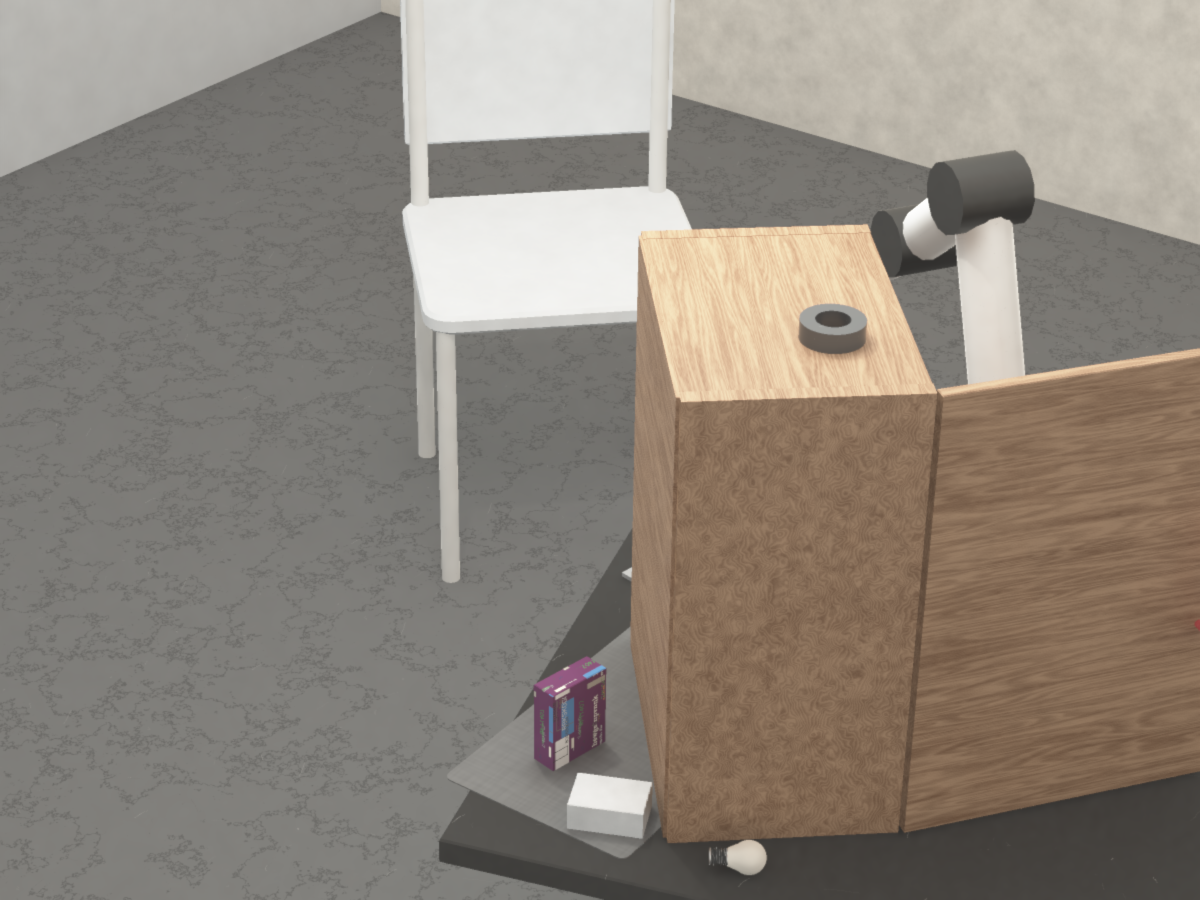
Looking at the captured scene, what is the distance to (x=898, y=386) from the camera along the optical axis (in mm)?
2154

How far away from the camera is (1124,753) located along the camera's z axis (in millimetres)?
2419

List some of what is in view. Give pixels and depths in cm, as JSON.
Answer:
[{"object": "bulb", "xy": [741, 857], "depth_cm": 231.3}]

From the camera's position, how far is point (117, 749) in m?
3.52

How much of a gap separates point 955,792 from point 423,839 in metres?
1.15

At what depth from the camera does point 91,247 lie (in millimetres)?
4889

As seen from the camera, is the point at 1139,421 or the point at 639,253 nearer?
the point at 1139,421

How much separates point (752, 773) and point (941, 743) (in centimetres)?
17.7

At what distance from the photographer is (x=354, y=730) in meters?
3.56

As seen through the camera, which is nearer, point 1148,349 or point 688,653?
point 688,653

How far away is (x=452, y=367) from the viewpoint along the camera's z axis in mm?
3703

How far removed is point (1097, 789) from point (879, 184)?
2885mm

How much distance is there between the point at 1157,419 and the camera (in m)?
2.23

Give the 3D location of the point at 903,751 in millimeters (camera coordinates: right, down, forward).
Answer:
(280, 278, 2335)

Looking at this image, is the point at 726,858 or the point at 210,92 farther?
the point at 210,92

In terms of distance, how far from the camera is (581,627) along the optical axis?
8.774 feet

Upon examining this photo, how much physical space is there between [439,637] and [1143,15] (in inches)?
78.48

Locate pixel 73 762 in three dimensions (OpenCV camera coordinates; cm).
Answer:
(-72.7, 43.1, 349.2)
